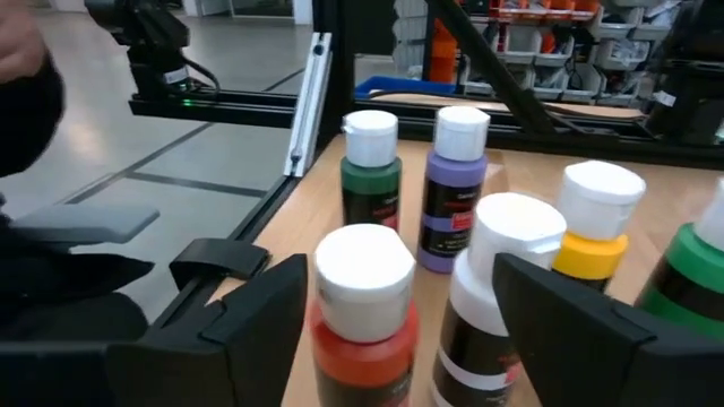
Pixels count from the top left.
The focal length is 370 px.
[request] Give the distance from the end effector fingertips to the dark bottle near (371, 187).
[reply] about 3.4 inches
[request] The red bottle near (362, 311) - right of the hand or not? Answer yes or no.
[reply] no
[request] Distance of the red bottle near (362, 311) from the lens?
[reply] about 3.7 inches
